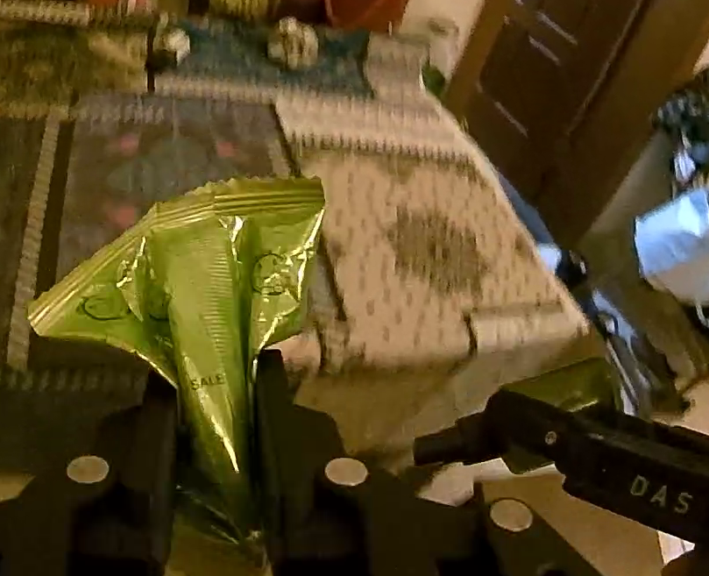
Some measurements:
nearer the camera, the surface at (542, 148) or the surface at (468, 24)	the surface at (468, 24)
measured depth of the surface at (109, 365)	28 cm
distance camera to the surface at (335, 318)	36 cm
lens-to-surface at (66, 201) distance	34 cm
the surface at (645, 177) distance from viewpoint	155 cm
